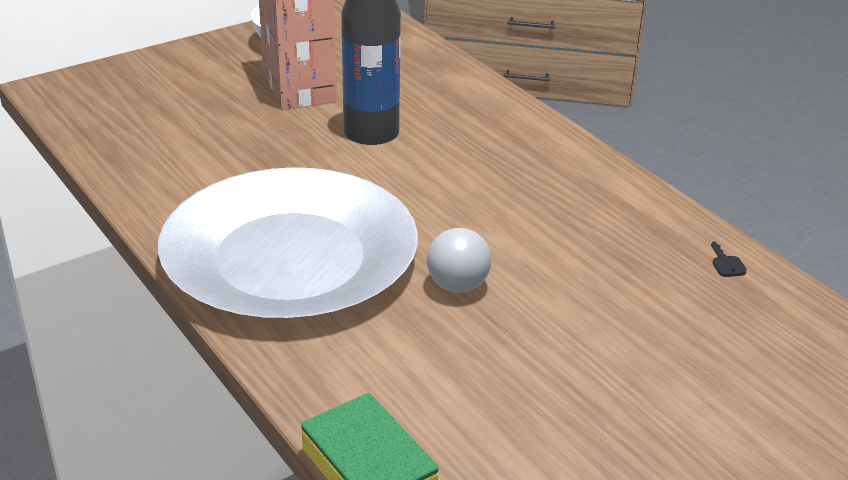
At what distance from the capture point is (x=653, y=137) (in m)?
3.133

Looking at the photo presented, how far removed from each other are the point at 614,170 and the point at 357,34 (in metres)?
0.298

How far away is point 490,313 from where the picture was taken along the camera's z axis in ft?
3.316

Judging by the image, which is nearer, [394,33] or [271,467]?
[394,33]

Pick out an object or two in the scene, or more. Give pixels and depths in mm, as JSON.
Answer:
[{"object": "ball", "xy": [459, 260], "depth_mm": 996}, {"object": "key", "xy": [727, 263], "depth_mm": 1073}]

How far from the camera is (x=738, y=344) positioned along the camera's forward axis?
98.5 centimetres

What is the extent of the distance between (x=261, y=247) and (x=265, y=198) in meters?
0.071

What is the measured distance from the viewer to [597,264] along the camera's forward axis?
42.22 inches

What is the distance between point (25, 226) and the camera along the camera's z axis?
1544mm

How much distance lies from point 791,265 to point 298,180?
473 mm

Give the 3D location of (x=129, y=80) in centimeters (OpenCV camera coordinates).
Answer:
(-33.8, -18.3, 133.9)

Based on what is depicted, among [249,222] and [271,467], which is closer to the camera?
[249,222]

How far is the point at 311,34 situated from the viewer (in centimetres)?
125.1

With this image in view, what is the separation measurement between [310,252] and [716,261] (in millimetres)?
373

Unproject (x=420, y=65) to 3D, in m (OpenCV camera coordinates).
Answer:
(-0.004, -0.207, 1.387)

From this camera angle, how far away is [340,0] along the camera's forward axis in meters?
1.532

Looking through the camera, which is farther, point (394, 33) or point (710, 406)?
point (394, 33)

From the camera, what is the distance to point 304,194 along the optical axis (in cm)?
113.4
